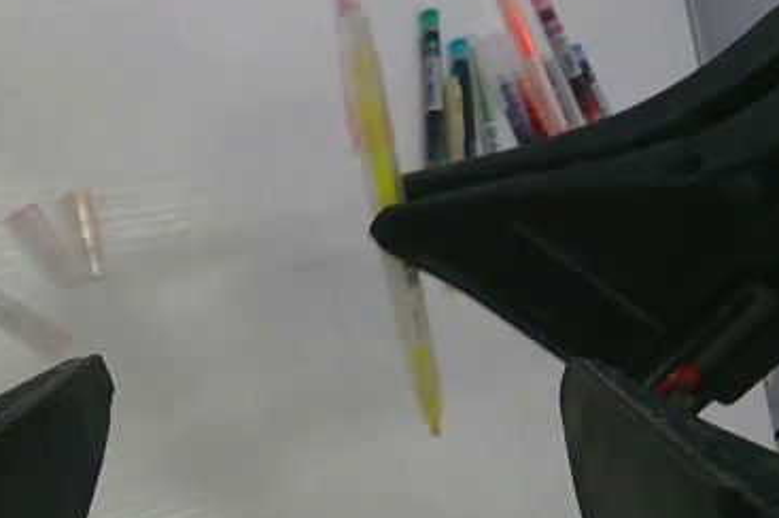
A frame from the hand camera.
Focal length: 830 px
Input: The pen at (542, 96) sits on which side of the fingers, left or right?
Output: right
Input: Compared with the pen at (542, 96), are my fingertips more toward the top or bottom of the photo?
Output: bottom
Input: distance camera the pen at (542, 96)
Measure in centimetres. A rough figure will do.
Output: approximately 51 cm
